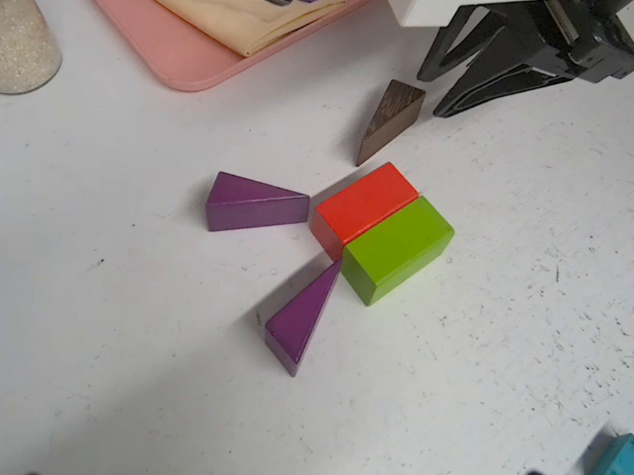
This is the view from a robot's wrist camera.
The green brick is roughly 0.03 m across.
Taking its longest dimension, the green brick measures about 0.07 m.
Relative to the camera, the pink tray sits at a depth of 0.38 m.
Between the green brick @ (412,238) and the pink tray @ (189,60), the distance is 0.22 m.
